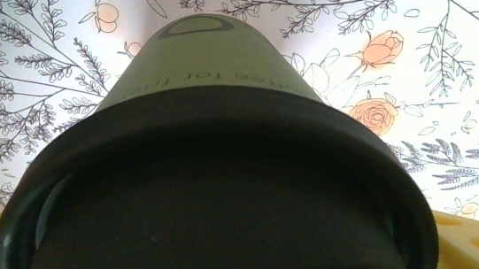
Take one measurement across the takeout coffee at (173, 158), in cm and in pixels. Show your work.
Real span ≈ 6.2 cm
Edges: (34, 158), (397, 158)
Span in the image = 397 − 34 = 363 px
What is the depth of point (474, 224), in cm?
7.7
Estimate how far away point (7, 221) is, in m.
0.06
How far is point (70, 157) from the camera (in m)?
0.06
